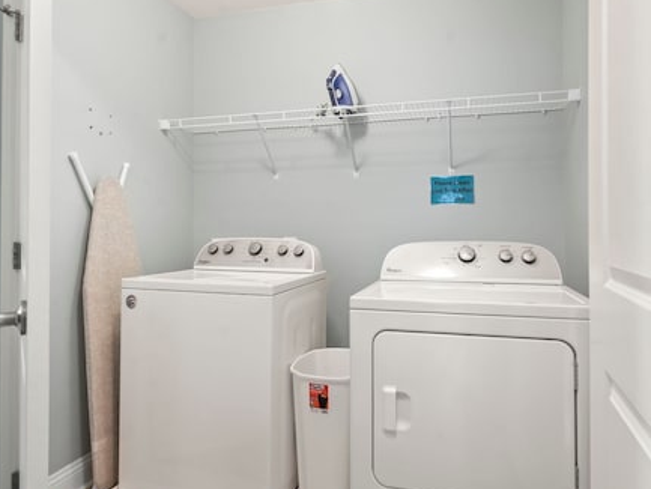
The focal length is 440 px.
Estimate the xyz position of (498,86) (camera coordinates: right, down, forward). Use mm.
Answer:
(939, -858, 2312)

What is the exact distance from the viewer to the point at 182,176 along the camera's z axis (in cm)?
274

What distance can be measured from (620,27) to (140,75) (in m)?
2.35

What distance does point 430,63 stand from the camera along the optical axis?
2409mm

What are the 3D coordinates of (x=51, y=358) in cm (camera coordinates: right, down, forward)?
(-114, 48, 189)

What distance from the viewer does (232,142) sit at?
2.75 m

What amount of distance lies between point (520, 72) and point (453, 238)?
951 mm

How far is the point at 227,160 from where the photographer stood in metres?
2.77

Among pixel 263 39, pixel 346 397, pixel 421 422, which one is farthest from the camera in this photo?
pixel 263 39

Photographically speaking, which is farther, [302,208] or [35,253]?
[302,208]

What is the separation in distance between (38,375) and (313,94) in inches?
80.8

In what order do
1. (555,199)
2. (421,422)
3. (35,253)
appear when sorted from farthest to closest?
(555,199) > (421,422) > (35,253)

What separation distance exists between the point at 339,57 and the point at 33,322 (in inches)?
83.7

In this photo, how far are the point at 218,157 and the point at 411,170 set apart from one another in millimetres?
1217

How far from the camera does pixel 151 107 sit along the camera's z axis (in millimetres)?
2479

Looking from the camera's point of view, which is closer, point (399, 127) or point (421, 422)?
point (421, 422)

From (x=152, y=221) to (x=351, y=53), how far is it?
4.92ft

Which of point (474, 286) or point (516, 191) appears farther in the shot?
point (516, 191)

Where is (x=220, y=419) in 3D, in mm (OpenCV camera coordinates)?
(-414, 688, 1773)

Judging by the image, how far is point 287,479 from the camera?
1.86m

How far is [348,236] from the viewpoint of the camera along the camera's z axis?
8.41 ft

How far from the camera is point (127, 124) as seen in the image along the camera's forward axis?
2.30 m

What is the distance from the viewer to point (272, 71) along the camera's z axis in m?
2.68
